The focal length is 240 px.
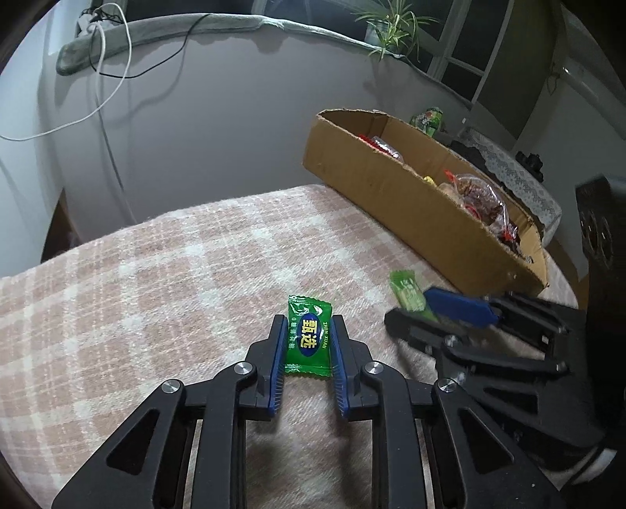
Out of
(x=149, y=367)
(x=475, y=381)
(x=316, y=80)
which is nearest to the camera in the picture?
(x=475, y=381)

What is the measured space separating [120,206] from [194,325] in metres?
0.545

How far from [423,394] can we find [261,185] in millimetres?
671

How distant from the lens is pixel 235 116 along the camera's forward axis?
0.460 m

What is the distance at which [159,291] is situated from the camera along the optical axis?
0.385 ft

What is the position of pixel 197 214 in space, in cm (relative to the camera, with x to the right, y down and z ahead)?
(-8.2, -3.4, 16.2)

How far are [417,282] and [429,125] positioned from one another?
32.15 inches

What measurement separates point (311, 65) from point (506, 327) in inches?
24.26

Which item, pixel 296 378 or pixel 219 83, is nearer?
pixel 296 378

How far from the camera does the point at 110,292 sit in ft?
0.348

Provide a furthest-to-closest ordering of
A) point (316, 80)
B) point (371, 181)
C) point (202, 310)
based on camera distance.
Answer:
point (316, 80) > point (371, 181) > point (202, 310)

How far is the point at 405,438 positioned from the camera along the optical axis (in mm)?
46

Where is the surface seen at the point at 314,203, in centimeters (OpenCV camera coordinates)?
(0.5, -4.9, 20.2)

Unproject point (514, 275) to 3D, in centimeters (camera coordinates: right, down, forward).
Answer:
(15.1, 1.1, 12.9)

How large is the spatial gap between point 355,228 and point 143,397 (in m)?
0.186

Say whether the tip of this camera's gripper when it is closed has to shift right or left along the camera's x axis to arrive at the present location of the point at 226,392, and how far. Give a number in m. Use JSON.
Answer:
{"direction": "left", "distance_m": 0.026}

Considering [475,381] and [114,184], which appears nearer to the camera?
[475,381]

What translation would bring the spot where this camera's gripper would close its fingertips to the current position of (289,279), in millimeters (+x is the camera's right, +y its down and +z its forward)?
(-12, -23, 16)

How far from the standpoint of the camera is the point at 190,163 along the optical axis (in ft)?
1.598

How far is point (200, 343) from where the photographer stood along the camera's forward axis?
4.24 inches

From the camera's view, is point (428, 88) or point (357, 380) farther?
point (428, 88)

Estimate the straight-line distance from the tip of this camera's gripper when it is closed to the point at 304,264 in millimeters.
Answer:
42

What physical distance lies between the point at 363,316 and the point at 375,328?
1.1 cm

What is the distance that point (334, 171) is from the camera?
0.204 meters

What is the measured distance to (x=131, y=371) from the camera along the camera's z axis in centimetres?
8.6

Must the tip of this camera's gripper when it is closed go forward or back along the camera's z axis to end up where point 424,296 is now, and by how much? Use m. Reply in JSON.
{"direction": "forward", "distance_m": 0.026}

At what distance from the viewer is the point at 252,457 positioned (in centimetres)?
7.9
